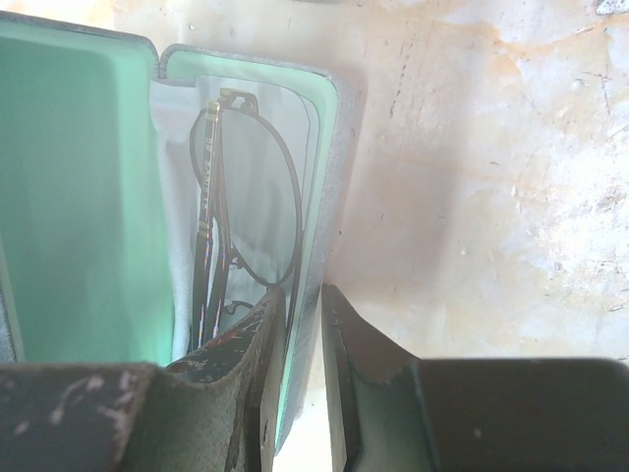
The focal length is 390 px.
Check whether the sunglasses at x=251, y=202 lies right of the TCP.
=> No
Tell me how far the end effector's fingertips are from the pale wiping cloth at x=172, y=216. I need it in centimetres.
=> 5.8 cm
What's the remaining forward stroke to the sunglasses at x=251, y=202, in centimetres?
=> 2.2 cm
